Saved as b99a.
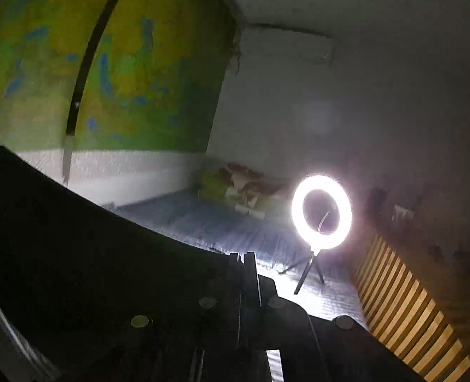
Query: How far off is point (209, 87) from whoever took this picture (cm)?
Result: roughly 165 cm
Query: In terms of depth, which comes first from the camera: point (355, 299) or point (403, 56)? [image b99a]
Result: point (355, 299)
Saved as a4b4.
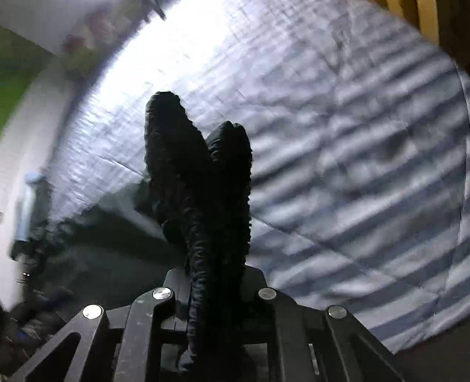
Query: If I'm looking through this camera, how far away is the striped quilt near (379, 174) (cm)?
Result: roughly 14 cm
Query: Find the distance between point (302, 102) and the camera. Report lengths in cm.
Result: roughly 19 cm
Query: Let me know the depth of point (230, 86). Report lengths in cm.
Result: roughly 25 cm
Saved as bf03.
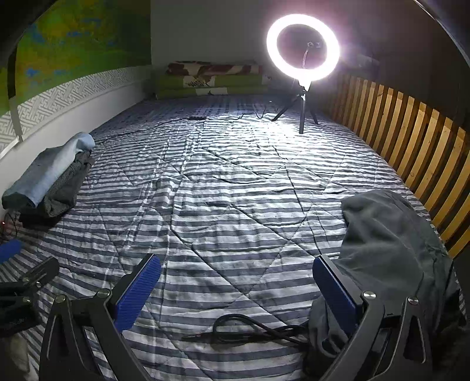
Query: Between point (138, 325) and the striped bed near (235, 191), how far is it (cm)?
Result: roughly 27 cm
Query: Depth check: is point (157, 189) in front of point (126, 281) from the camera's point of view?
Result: no
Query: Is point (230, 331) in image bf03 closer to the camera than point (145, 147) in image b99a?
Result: yes
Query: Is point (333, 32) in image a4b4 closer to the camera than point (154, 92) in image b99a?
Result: yes
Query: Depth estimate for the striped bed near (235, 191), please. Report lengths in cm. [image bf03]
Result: roughly 34 cm
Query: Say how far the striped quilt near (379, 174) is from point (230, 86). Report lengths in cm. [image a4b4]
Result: roughly 19 cm
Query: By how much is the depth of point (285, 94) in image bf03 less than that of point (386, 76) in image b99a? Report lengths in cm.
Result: 18 cm
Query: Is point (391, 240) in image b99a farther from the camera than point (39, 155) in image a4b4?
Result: no
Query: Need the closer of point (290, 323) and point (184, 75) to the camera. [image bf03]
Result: point (290, 323)
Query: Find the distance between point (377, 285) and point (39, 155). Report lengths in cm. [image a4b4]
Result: roughly 155 cm
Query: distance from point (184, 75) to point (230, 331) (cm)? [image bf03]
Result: roughly 144 cm
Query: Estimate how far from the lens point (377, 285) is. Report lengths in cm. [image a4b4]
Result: roughly 12 cm
